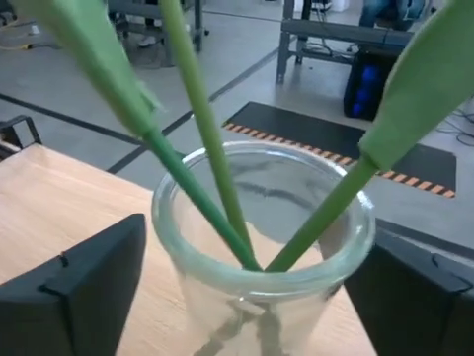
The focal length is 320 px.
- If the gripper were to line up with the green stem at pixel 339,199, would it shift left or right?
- Right for the green stem at pixel 339,199.
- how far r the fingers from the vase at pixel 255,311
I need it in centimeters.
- The fingertips are 3.2 cm from the vase at pixel 255,311.
